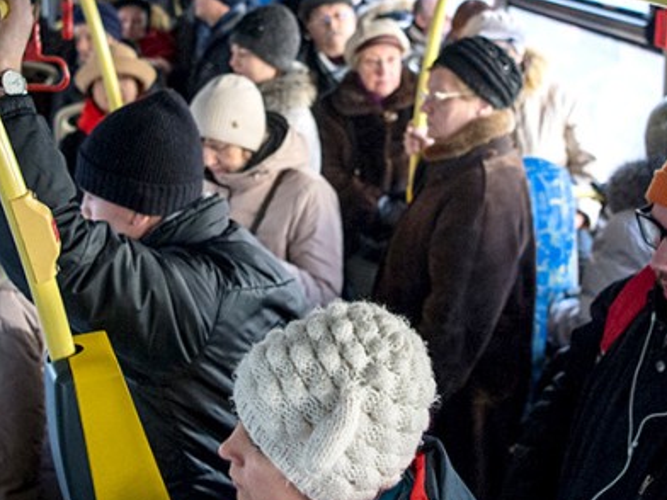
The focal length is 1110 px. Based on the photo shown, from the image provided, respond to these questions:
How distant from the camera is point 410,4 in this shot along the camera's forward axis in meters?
6.08

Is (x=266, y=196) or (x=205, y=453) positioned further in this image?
(x=266, y=196)

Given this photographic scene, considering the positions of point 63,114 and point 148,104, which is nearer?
point 148,104

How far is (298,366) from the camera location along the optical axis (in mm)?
1457

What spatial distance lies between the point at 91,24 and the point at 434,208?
0.96 m

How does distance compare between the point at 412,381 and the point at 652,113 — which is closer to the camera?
the point at 412,381

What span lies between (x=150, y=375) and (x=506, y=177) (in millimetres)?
1164

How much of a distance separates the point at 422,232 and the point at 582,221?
1.17m

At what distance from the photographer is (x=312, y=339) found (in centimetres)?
148

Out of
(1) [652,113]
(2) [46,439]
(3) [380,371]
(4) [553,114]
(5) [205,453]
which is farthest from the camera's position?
(4) [553,114]

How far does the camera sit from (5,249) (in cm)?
158

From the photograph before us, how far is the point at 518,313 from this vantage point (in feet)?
9.30

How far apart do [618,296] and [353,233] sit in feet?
6.56

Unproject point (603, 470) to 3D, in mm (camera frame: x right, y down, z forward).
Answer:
(479, 392, 2019)

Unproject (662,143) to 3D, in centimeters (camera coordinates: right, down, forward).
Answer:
(92, -30, 317)

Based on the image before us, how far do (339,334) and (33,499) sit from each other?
134 cm

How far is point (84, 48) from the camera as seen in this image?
5.35 meters

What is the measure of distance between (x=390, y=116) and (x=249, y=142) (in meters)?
1.09

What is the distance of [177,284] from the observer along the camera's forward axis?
1.91m

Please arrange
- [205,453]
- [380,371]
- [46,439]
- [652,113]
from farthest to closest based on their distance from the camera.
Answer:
[652,113], [46,439], [205,453], [380,371]

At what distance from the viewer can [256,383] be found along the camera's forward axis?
1494mm

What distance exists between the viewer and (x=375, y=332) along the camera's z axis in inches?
58.4

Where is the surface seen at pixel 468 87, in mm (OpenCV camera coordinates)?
(345, -415, 2866)
